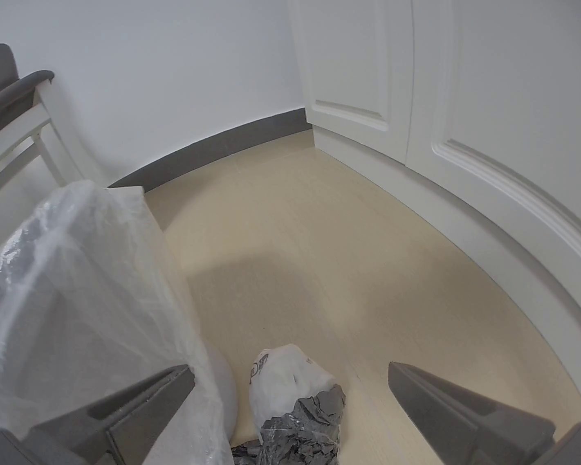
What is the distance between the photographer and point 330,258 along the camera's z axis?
0.33m

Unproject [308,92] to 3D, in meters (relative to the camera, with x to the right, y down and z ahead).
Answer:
(0.052, -0.395, 0.550)

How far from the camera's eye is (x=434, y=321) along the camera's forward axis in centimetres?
22.5

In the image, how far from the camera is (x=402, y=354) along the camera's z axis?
0.671ft

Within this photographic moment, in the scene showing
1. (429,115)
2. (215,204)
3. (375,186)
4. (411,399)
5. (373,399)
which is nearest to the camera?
(411,399)

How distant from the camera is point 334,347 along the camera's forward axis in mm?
228

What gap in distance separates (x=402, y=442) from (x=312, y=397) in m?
0.13

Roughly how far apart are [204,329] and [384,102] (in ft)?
1.54

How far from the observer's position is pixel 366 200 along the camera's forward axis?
0.43 metres

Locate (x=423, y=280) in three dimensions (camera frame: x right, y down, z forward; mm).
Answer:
(194, 65, 273)

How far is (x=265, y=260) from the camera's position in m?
0.36

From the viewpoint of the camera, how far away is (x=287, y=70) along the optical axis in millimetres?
694

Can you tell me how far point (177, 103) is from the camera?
622 mm

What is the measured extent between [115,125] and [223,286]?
28.00 inches

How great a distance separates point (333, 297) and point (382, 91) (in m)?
0.35

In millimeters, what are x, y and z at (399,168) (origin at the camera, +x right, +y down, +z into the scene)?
(204, -125, 374)

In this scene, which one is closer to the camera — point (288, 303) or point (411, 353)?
point (411, 353)

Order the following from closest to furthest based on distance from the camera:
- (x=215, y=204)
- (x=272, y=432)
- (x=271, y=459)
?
(x=271, y=459), (x=272, y=432), (x=215, y=204)

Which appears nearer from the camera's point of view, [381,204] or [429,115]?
[429,115]

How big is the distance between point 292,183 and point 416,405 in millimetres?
520

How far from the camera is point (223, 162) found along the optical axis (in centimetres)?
75.3

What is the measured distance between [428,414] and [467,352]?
0.748 feet

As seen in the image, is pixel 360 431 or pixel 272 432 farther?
pixel 360 431
